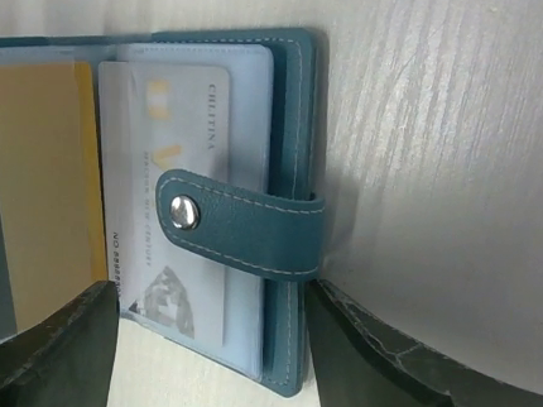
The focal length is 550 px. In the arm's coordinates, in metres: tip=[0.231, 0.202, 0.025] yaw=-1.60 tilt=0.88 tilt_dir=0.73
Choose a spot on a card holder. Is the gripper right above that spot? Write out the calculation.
Card holder: pixel (277, 254)
Going straight down, the gripper lands at: (224, 283)
Gap right in the picture ≈ 0.021 m
Gap up in the picture ≈ 0.015 m
Picture right, in the arm's axes = (cos(yaw), sin(yaw)) = (cos(-1.60), sin(-1.60)) = (-0.029, -1.000)
Picture up, in the arm's axes = (-sin(yaw), cos(yaw)) = (1.000, -0.029)
Move = gap right * picture right + gap up * picture up = 0.021 * (-0.029, -1.000) + 0.015 * (1.000, -0.029) = (0.014, -0.021) m
Goal = tip + move = (0.231, 0.202) + (0.014, -0.021) = (0.245, 0.181) m
Length of the move = sqrt(0.014^2 + (-0.021)^2) = 0.025 m
Lined up (within 0.02 m)? 0.025 >= 0.02, so no
